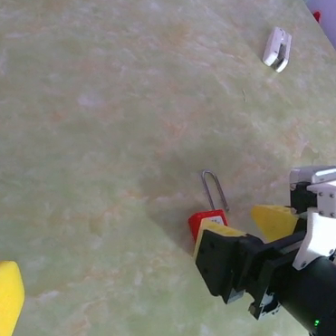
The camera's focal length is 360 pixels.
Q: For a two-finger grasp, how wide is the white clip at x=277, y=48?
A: 0.045 m
